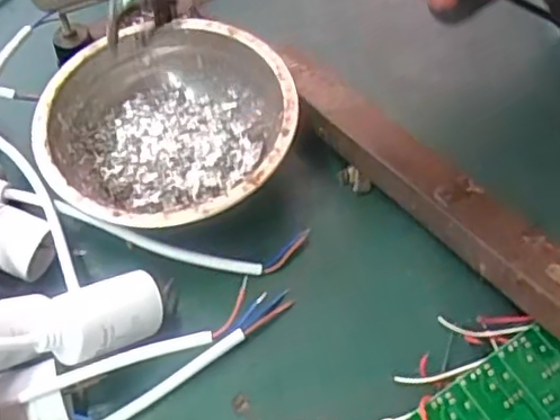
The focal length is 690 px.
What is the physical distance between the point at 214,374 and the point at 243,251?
0.058 metres

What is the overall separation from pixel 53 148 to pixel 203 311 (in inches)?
4.28

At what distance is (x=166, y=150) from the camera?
353mm

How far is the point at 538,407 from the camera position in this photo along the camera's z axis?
28.5cm

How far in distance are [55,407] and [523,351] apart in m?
0.192

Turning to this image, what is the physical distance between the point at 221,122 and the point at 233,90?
0.020 m

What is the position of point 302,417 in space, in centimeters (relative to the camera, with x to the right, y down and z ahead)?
(0.9, 8.5, 29.8)

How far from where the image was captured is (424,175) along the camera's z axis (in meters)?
0.324

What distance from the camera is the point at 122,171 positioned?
13.86 inches

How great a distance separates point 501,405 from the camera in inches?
11.26

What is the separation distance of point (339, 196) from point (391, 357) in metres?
0.084

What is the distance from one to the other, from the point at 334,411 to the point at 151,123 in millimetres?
170

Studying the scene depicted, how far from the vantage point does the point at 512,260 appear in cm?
29.3

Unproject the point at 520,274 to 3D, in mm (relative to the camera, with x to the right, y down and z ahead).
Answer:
(98, 25, 289)

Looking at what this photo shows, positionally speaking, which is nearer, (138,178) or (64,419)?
(64,419)

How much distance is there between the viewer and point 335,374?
1.006 ft

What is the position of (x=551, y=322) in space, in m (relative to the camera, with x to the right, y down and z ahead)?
(0.108, 0.044, 0.284)

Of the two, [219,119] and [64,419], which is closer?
[64,419]

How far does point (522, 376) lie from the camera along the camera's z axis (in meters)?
0.291

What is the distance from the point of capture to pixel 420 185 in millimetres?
319
